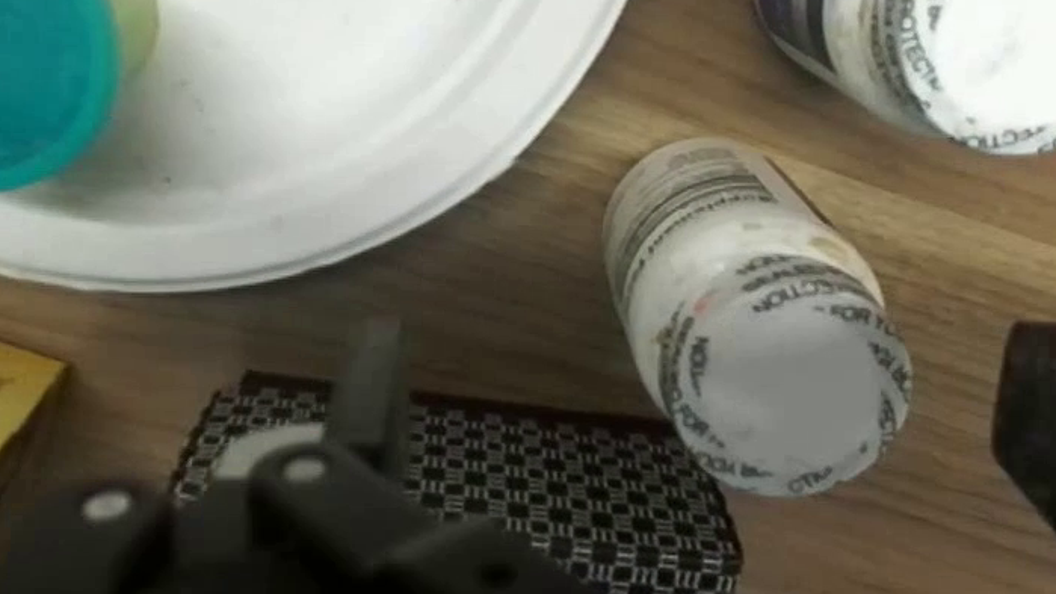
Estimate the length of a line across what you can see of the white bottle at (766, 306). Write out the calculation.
Real size ≈ 4.3 cm
Edges: (645, 387), (854, 248)
Size in the image = sqrt((854 - 645)^2 + (387 - 248)^2) = 251 px
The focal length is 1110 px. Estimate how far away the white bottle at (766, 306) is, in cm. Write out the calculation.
Distance = focal length * real size / size in the image = 1110 * 4.3 / 251 = 19.0 cm
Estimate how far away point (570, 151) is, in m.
0.256
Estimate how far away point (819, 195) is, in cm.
26.0
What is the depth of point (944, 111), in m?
0.167
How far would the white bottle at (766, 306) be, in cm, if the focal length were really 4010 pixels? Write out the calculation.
Distance = focal length * real size / size in the image = 4010 * 4.3 / 251 = 68.7 cm
